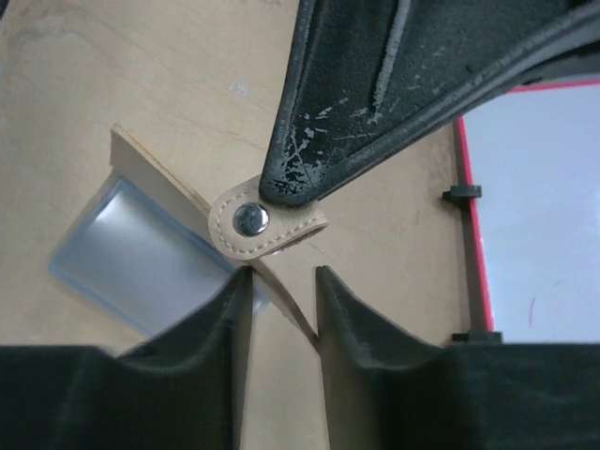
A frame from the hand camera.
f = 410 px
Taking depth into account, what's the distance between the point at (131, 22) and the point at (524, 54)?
Approx. 332mm.
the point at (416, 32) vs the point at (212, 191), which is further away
The point at (212, 191).
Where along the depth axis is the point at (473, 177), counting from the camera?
Approx. 444mm.
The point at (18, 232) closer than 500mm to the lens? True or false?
True.
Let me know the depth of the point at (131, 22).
Approx. 332mm.
